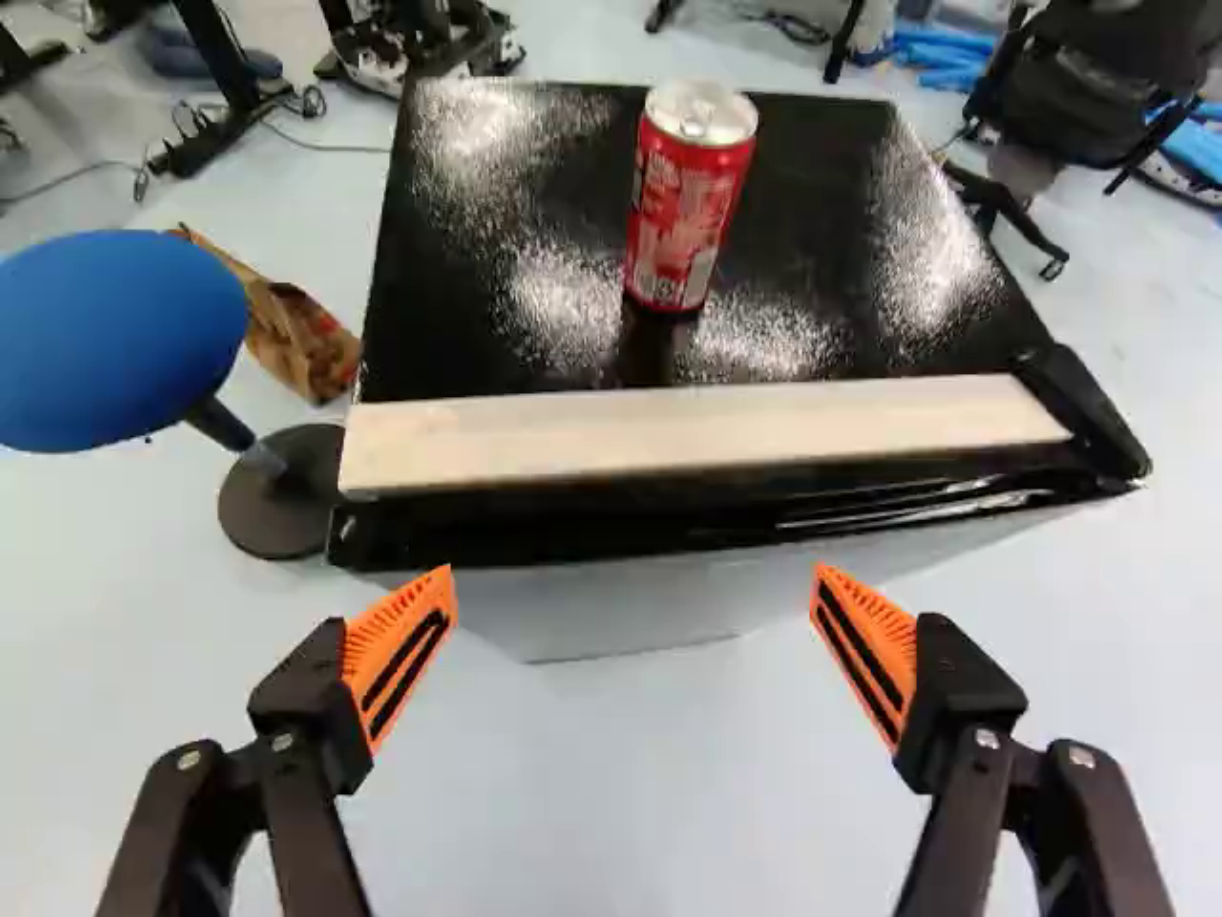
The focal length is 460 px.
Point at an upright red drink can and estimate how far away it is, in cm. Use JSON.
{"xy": [690, 197], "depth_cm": 23.3}
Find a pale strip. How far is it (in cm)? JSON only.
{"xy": [686, 434], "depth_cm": 25.8}
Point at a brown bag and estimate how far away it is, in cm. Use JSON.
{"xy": [287, 329], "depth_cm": 92.9}
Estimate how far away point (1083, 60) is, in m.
1.179
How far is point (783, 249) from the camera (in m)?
0.339
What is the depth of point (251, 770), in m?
0.103
